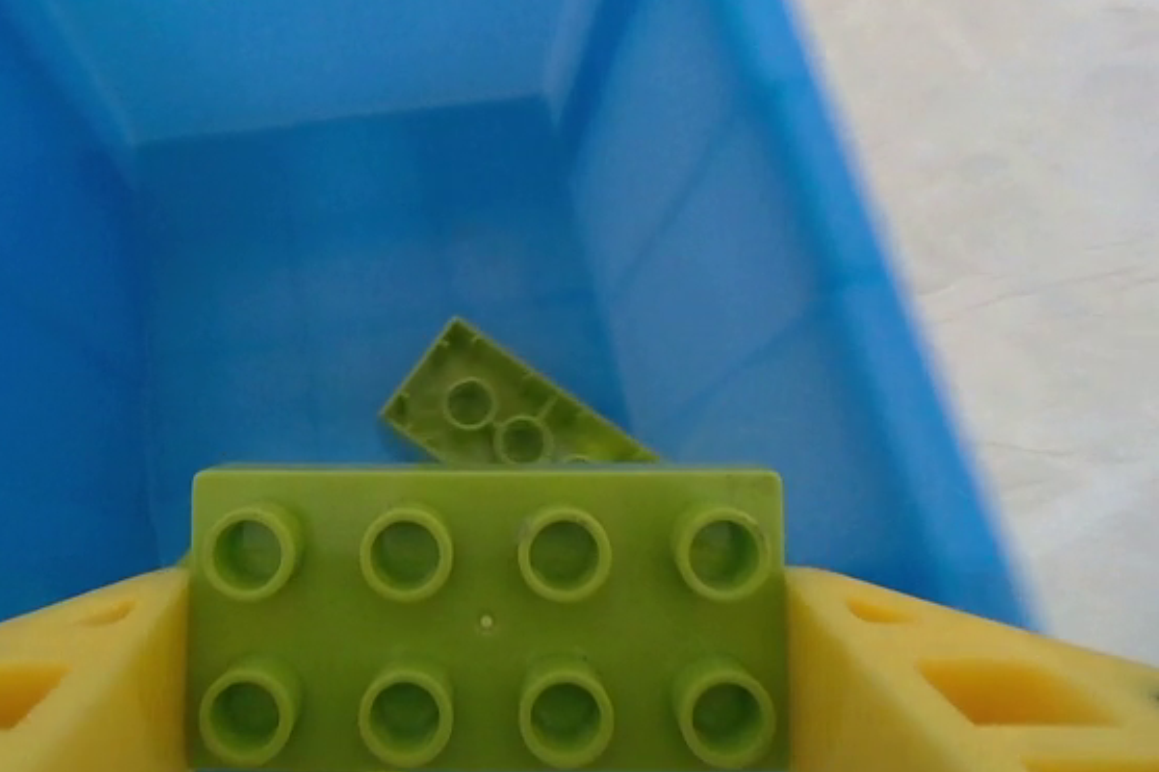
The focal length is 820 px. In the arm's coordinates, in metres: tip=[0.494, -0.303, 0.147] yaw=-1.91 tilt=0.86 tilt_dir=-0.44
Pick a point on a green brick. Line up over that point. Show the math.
Green brick: at (448, 619)
Where the gripper would land: (488, 617)
Offset right in the image ≈ -0.005 m
Offset up in the image ≈ -0.001 m
Image right, in the arm's axes = (cos(yaw), sin(yaw)) = (cos(-1.91), sin(-1.91)) = (-0.333, -0.943)
Image up, in the arm's axes = (-sin(yaw), cos(yaw)) = (0.943, -0.333)
Move = offset right × image right + offset up × image up = -0.005 × (-0.333, -0.943) + (-0.001) × (0.943, -0.333) = (0.001, 0.005) m
New position = tip + move = (0.494, -0.303) + (0.001, 0.005) = (0.495, -0.298) m
Distance to move = √(0.001² + 0.005²) = 0.005 m
Already lined up (within 0.02 m)? 0.005 < 0.02, so yes
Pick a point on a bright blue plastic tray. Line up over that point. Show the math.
Bright blue plastic tray: at (217, 98)
Where the gripper would land: (488, 617)
Offset right in the image ≈ -0.063 m
Offset up in the image ≈ 0.138 m
Image right, in the arm's axes = (cos(yaw), sin(yaw)) = (cos(-1.91), sin(-1.91)) = (-0.333, -0.943)
Image up, in the arm's axes = (-sin(yaw), cos(yaw)) = (0.943, -0.333)
Move = offset right × image right + offset up × image up = -0.063 × (-0.333, -0.943) + 0.138 × (0.943, -0.333) = (0.151, 0.013) m
New position = tip + move = (0.494, -0.303) + (0.151, 0.013) = (0.645, -0.290) m
Distance to move = √(0.151² + 0.013²) = 0.152 m
Already lined up (within 0.02 m)? 0.152 ≥ 0.02, so no
